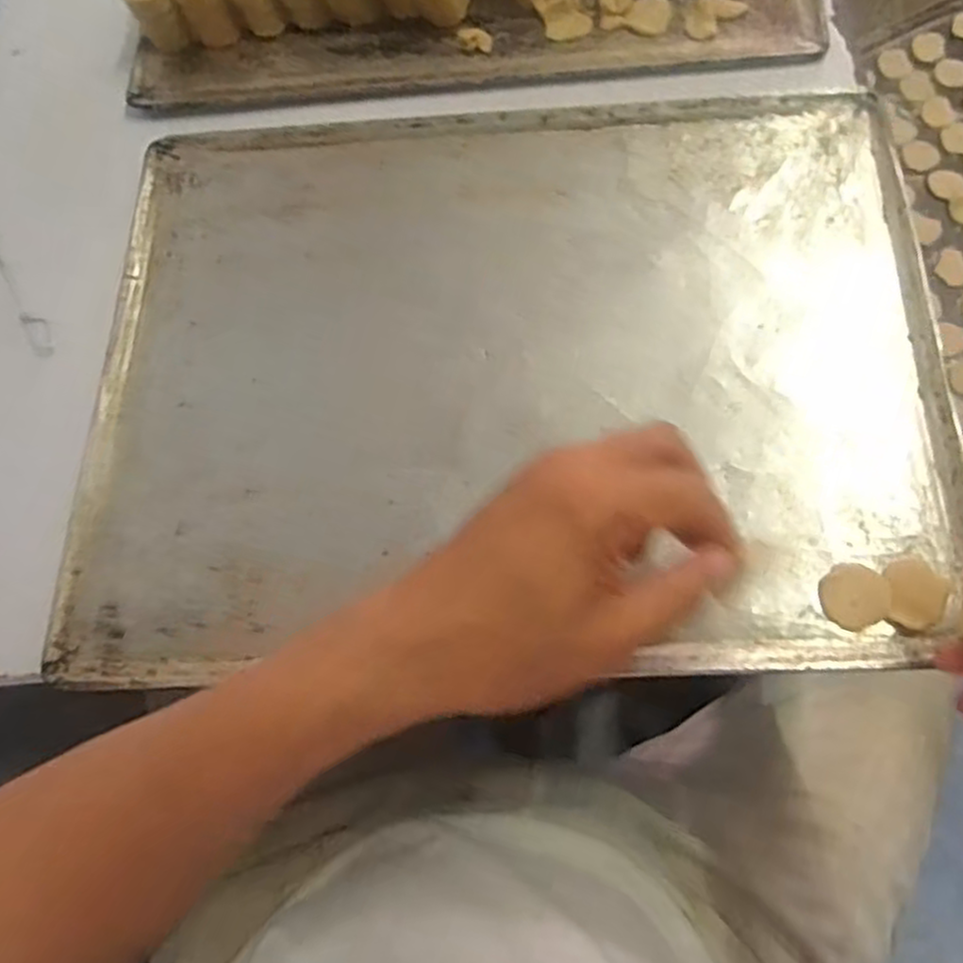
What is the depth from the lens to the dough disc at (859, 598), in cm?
34.2
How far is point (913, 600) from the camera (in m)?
0.337
